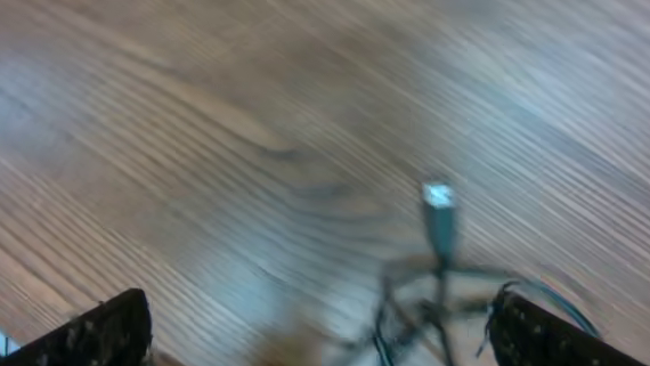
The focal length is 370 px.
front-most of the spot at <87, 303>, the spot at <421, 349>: The spot at <421, 349>
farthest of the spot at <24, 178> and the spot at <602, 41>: The spot at <24, 178>
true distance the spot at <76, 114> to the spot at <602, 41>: 32.3 centimeters
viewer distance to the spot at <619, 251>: 20.6 centimeters
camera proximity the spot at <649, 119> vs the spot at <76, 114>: The spot at <649, 119>
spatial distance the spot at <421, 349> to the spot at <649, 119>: 18.3 centimeters
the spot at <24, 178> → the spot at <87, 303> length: 10.5 centimeters
